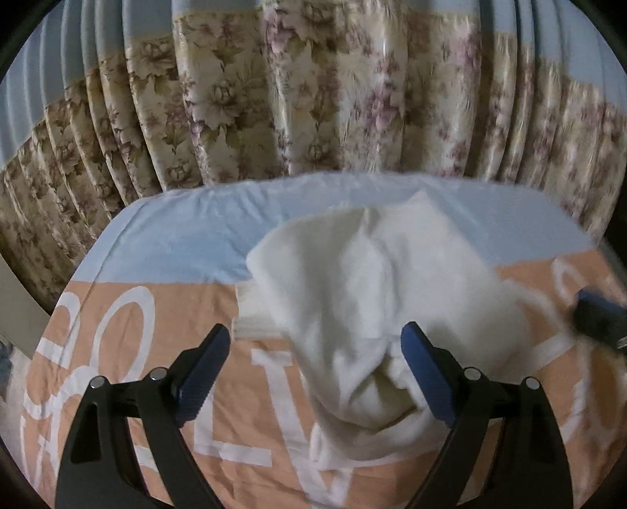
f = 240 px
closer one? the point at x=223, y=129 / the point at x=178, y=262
point at x=178, y=262

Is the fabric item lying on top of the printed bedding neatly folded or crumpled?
Crumpled

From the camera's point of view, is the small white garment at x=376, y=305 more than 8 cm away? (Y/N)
Y

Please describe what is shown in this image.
A crumpled white cloth lies on orange and light blue bedding with white lettering, in front of a floral curtain, with dark gripper fingers visible in the foreground.

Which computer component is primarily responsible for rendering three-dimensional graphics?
The graphics processing unit (GPU)

